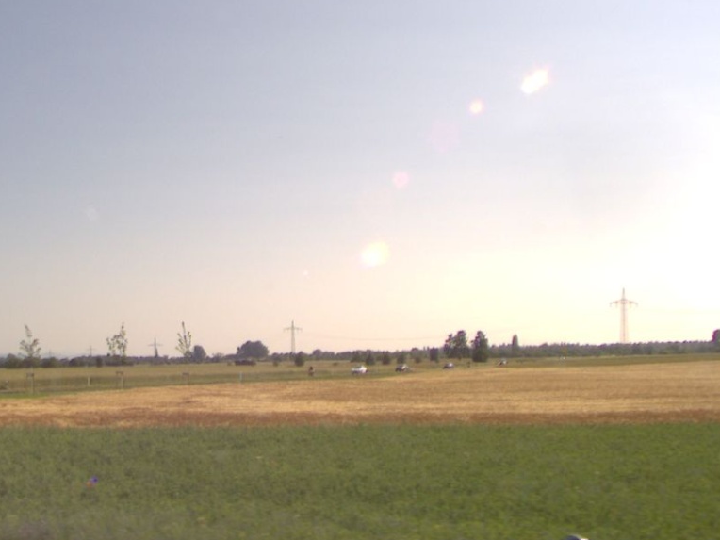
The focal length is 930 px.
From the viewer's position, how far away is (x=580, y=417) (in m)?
47.1

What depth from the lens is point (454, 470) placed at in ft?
88.3

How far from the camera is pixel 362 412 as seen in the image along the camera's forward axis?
170 feet

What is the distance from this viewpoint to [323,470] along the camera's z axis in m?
26.9

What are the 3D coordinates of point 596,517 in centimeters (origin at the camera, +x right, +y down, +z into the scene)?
(491, 509, 2041)

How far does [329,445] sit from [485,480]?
9.40 meters

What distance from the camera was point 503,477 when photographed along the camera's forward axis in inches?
1005

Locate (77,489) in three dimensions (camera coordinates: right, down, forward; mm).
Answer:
(-7087, 5310, 22261)

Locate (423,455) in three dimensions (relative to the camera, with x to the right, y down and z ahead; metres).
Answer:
(2.05, 5.95, 31.25)

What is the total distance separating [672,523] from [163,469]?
13624mm

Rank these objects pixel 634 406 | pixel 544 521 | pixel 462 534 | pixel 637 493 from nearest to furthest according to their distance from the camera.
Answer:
pixel 462 534, pixel 544 521, pixel 637 493, pixel 634 406

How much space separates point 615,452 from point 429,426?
9.86m

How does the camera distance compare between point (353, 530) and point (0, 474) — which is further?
point (0, 474)

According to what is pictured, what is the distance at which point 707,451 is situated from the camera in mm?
33931

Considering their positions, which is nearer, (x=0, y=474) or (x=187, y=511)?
(x=187, y=511)

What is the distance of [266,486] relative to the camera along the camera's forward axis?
2323cm

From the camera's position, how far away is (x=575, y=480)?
24441mm

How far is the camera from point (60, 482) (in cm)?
2299

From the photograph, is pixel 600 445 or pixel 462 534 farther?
pixel 600 445

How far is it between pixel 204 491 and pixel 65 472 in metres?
5.47

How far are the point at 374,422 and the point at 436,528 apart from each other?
25.0 meters

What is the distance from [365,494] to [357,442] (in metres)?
12.2

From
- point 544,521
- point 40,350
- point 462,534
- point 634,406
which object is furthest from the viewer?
point 40,350
